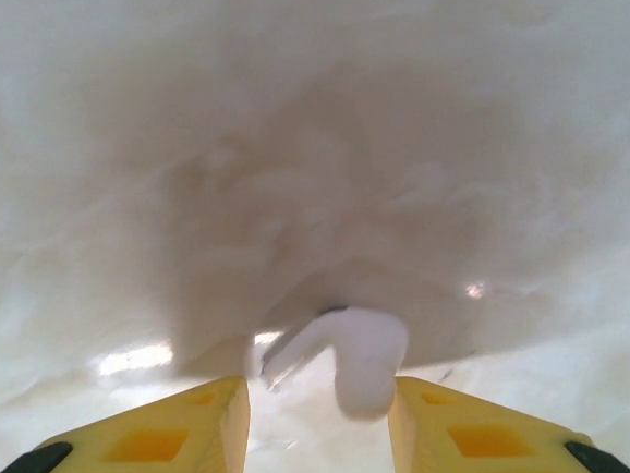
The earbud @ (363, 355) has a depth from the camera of 9.4 cm.
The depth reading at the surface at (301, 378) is 10.1 cm.
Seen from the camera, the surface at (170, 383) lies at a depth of 10.0 cm.
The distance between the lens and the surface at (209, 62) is 7.7 cm.
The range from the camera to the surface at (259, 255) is 9.0 cm.
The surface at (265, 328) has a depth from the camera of 9.6 cm.
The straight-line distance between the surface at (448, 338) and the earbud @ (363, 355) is 2.2 cm.
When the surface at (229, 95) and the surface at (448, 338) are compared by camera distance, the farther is the surface at (448, 338).
